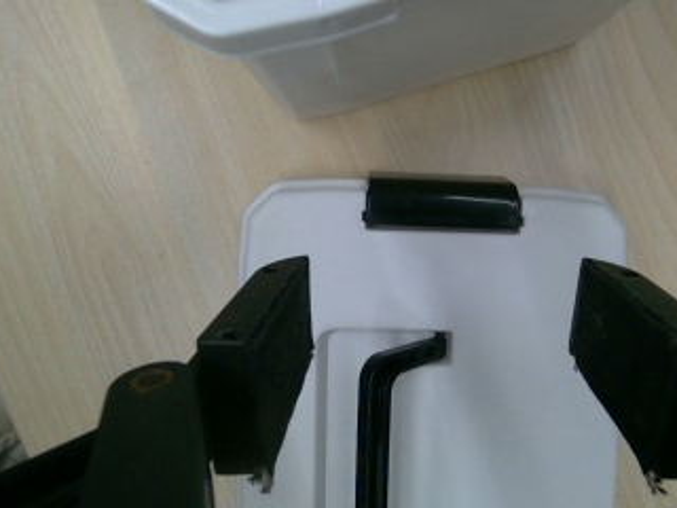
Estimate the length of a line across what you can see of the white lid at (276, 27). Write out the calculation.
True size: about 4.3 cm
Endpoints: (168, 27), (373, 27)
Size in the image = 373 - 168 = 205 px
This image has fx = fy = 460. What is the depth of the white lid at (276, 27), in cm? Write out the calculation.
Distance from the camera = focal length * true size / size in the image = 460 * 4.3 / 205 = 9.6 cm
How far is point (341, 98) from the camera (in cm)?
19.5
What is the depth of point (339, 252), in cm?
19.9
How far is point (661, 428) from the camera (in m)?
0.070
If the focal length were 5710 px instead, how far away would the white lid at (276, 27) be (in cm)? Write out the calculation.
Distance from the camera = focal length * true size / size in the image = 5710 * 4.3 / 205 = 119.8 cm
